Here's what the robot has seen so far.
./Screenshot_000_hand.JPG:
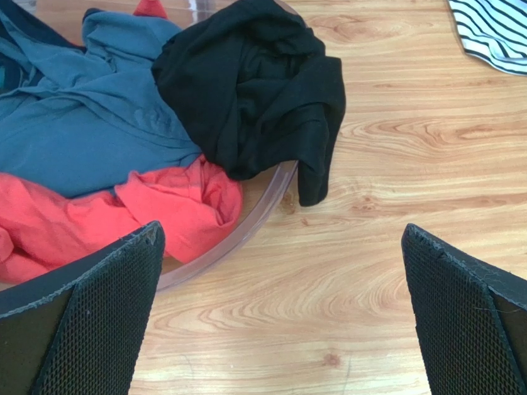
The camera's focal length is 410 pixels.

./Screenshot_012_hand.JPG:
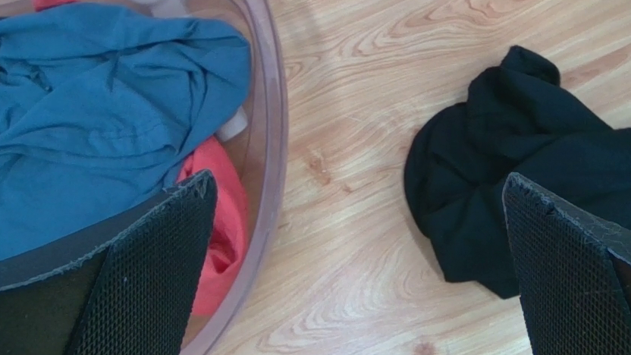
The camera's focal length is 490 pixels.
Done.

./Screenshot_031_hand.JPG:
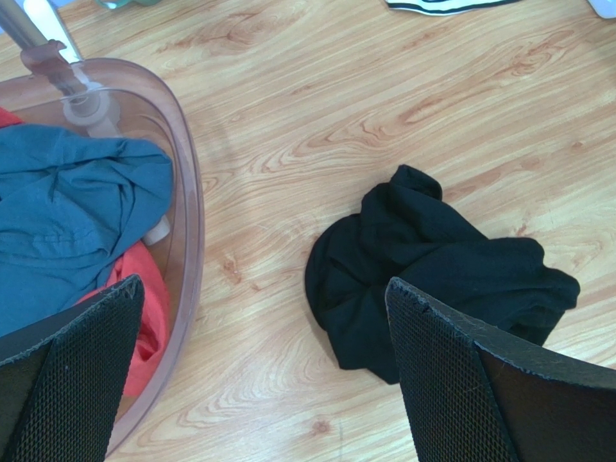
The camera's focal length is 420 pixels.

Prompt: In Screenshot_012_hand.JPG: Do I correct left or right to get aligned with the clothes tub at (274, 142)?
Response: Left

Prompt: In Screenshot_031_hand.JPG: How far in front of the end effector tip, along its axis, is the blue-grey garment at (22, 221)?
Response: 178 millimeters

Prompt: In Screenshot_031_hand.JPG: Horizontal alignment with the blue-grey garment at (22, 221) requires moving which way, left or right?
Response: Left

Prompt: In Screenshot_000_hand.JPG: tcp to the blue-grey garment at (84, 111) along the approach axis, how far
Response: 240 millimeters

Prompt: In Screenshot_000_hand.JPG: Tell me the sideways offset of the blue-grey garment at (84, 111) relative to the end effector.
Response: 207 millimeters left

